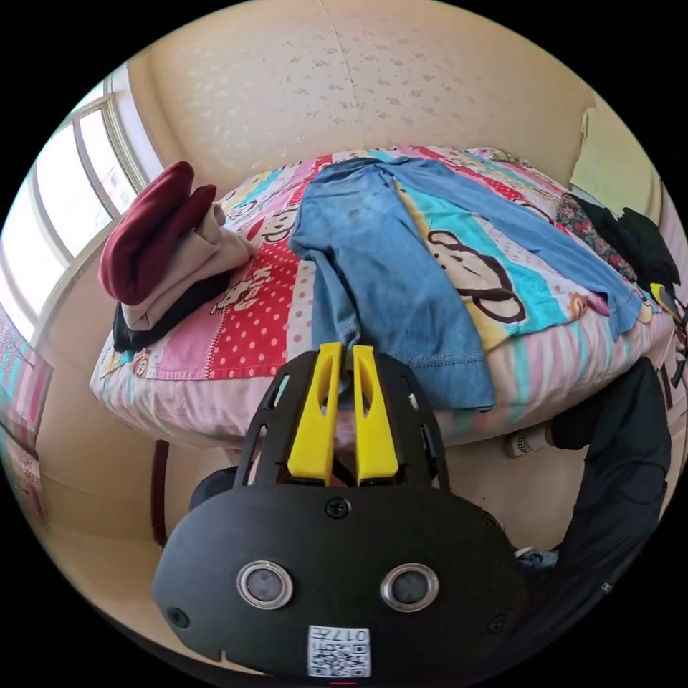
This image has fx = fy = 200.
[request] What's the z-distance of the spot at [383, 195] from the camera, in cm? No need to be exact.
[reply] I'd say 41 centimeters.
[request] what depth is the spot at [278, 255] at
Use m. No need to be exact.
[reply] Roughly 0.36 meters from the viewpoint.
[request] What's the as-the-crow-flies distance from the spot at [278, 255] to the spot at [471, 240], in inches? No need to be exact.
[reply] Roughly 14 inches in a straight line.
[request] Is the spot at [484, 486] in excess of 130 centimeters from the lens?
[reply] No
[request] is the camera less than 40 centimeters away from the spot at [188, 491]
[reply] No
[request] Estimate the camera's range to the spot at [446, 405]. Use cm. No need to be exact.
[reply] Roughly 17 centimeters from the viewpoint.
